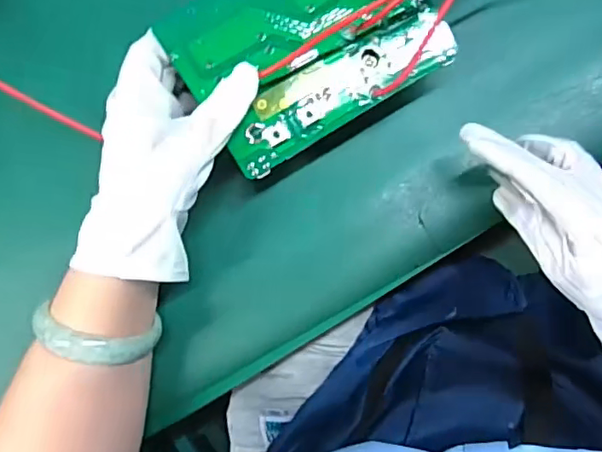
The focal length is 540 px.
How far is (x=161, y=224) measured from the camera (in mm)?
332

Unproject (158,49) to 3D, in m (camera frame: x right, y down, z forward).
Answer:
(-0.083, -0.108, 0.348)

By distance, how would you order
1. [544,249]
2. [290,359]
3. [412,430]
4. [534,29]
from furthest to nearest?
[290,359] > [412,430] > [534,29] > [544,249]

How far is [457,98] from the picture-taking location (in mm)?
396

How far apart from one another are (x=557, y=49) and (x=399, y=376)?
11.88 inches

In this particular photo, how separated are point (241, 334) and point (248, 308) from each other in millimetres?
19

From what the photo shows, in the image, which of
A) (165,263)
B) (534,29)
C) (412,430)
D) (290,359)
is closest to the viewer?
(165,263)

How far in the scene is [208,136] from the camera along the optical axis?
1.073ft

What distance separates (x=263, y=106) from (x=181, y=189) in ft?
0.236

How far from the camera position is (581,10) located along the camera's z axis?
0.376 metres

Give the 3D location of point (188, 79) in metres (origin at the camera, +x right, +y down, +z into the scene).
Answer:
(-0.065, -0.091, 0.349)

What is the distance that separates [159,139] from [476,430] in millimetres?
321

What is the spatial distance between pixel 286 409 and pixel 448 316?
17.0 cm

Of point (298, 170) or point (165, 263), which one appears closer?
point (165, 263)

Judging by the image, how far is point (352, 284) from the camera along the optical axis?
1.295ft

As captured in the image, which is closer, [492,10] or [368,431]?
[492,10]

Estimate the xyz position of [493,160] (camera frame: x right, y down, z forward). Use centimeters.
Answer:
(11.6, -3.9, 30.9)

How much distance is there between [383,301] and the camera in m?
0.516

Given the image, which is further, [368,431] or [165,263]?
[368,431]

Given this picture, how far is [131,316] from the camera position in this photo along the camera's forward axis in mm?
352

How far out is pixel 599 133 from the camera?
1.223 feet

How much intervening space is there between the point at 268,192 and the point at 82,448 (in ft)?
0.641

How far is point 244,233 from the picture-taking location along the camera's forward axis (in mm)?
401
